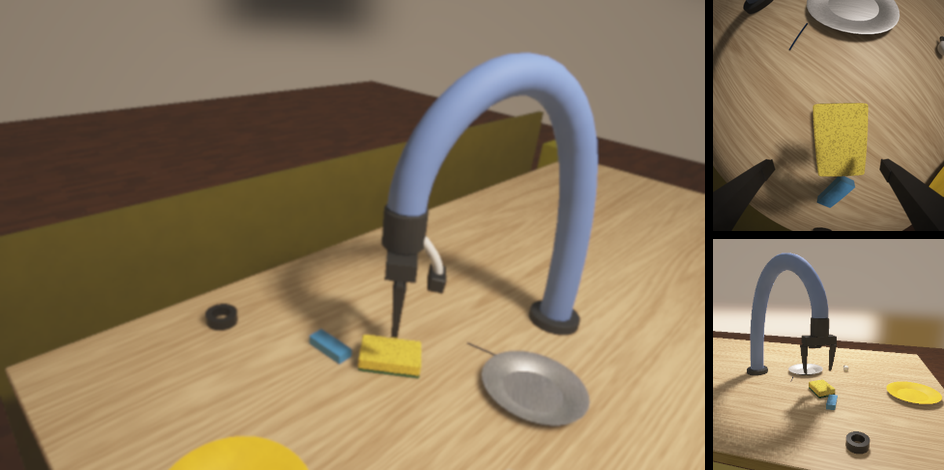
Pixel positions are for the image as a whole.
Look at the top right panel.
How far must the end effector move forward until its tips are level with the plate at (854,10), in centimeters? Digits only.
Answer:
7.4
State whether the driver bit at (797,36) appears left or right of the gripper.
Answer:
left
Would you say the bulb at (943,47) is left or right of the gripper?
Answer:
right
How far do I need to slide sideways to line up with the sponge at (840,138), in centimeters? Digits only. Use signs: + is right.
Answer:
+1.5
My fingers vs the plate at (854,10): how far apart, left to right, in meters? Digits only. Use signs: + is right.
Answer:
+0.039
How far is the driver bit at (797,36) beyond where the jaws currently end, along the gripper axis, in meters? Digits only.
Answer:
0.076
